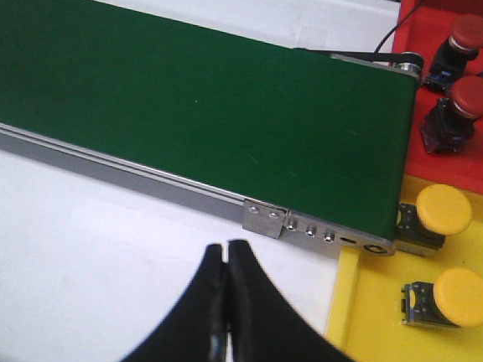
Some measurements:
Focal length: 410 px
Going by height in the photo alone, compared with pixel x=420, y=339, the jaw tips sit higher.
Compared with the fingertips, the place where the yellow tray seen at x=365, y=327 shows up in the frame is lower.
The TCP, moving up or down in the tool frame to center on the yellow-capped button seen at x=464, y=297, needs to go 4.1 inches down.
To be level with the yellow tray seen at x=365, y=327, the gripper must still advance 6.6 inches.
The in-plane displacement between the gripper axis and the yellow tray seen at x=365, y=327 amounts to 4.3 inches to the right and 6.7 inches down.
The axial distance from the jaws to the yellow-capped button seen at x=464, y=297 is 4.9 inches.
